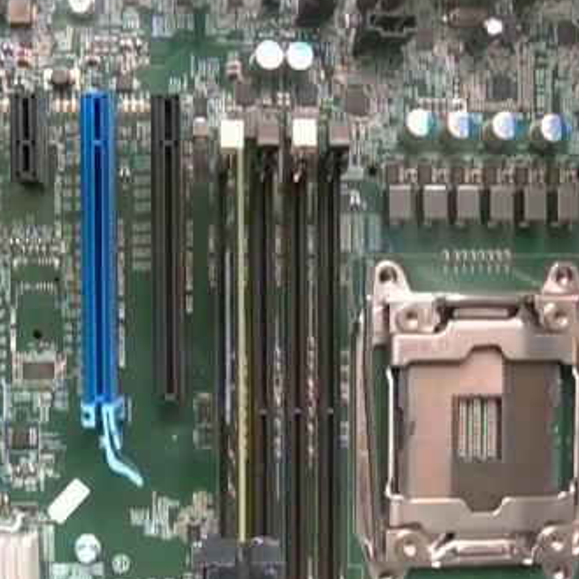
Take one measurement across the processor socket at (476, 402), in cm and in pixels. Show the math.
True size ≈ 8.3 cm
Edges: (475, 297), (478, 566)
Size in the image = √((478 − 475)² + (566 − 297)²) = 269 px
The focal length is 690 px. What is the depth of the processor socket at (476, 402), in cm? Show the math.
Distance from the camera = focal length × true size ÷ size in the image = 690 × 8.3 ÷ 269 = 21.3 cm
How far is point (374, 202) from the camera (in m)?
0.212
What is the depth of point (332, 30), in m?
0.211
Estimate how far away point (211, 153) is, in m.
0.210
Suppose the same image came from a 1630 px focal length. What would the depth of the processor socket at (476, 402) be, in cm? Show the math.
Distance from the camera = focal length × true size ÷ size in the image = 1630 × 8.3 ÷ 269 = 50.3 cm
